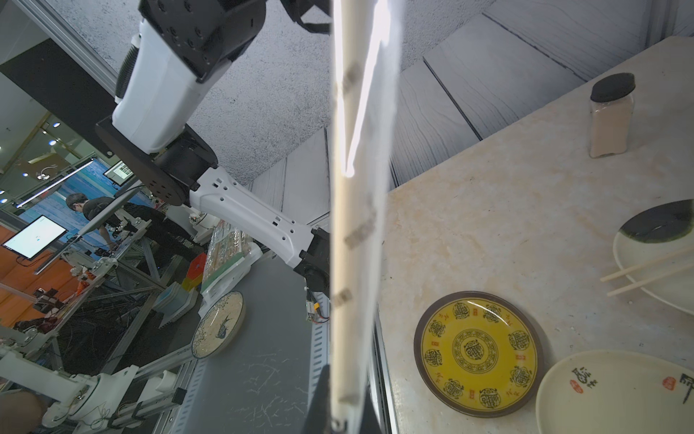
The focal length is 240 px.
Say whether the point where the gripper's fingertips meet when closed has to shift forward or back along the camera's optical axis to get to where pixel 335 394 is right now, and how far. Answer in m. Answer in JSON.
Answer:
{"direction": "back", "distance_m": 0.029}

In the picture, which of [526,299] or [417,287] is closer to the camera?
[526,299]

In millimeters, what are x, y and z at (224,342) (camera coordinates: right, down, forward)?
(-284, 249, 582)

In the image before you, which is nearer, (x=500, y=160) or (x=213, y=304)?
(x=500, y=160)

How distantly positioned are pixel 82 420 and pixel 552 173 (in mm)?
1169

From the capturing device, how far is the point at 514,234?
1.296 ft

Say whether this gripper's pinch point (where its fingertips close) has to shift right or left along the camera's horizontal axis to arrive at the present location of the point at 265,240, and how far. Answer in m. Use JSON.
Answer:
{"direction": "left", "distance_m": 0.124}

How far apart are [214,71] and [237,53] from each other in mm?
27

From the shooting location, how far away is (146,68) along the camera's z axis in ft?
0.778

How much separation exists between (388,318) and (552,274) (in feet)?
0.798

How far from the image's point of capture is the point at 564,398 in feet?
0.823

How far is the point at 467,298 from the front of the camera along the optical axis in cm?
36.0

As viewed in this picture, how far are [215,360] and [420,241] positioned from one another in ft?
1.818

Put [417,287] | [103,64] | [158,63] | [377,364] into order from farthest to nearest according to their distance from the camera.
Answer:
1. [103,64]
2. [417,287]
3. [377,364]
4. [158,63]

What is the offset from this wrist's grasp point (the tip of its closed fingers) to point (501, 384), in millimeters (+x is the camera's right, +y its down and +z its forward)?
(187, 118, 191)

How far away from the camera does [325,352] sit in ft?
1.451

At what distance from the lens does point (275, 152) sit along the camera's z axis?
0.631 m

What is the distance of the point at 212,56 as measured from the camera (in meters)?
0.208

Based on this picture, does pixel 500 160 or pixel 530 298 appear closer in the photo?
pixel 530 298

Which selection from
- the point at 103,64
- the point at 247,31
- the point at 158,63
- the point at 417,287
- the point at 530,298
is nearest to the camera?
the point at 247,31

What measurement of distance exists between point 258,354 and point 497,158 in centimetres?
64.3

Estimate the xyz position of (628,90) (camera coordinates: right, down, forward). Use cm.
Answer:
(38.3, -17.6, 32.7)

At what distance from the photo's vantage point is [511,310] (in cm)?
31.8

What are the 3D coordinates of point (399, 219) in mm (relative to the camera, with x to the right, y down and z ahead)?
(132, -23, 559)

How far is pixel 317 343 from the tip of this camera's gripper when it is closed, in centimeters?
40.1

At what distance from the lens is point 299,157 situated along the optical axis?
64.2 cm

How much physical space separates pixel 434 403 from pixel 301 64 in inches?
23.82
